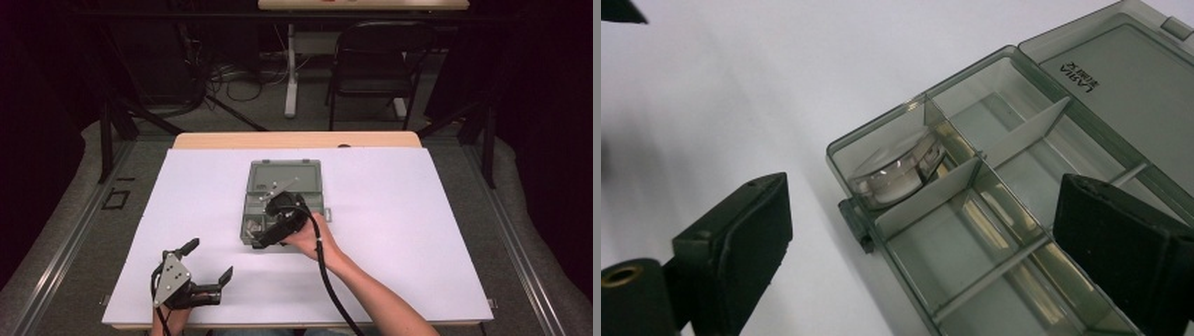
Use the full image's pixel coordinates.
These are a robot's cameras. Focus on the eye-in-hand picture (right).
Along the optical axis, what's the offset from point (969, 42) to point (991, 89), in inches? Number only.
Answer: -1.3
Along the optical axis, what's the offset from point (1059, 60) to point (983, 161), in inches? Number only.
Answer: -2.4
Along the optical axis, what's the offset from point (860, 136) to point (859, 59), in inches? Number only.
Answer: 3.1
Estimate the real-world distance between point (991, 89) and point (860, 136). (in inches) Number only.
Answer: 4.1
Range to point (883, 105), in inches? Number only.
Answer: 8.7
